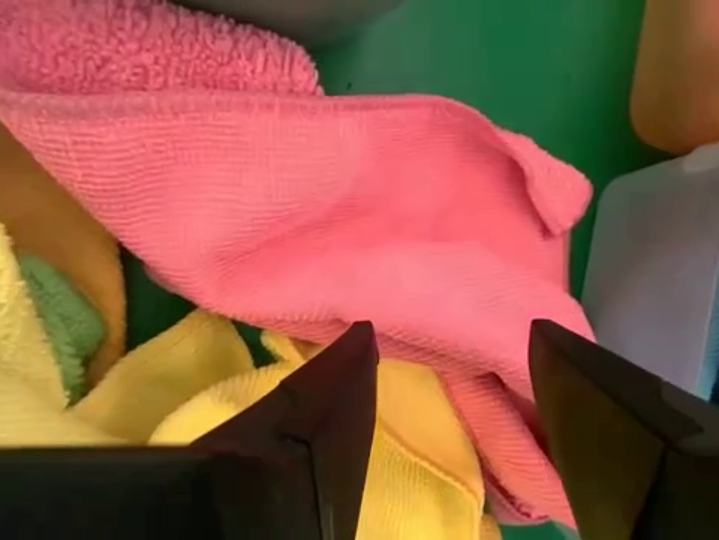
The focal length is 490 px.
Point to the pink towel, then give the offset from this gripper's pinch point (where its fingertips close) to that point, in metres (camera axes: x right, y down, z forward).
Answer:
[361, 195], offset (-0.020, -0.042, 0.045)

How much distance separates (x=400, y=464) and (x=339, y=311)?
0.059 meters

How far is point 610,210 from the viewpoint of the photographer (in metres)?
0.212

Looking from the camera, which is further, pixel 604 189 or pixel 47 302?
pixel 604 189

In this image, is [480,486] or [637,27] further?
[637,27]

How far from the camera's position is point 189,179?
0.123m

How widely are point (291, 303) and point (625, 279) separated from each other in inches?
5.86

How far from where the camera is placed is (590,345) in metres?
0.086

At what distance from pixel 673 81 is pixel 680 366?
12.2 cm

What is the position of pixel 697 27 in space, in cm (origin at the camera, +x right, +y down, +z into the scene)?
(14.1, -10.1, 18.8)

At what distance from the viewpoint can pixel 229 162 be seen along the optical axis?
0.417 ft

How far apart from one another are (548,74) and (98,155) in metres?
0.182

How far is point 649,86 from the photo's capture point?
0.209 metres

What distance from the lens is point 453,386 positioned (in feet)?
0.537

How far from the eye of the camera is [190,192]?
4.89 inches

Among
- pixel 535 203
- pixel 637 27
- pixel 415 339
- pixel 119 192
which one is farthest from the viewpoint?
pixel 637 27

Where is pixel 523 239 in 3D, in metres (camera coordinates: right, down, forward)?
(0.064, -0.012, 0.184)

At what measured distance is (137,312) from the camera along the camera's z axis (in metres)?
0.159
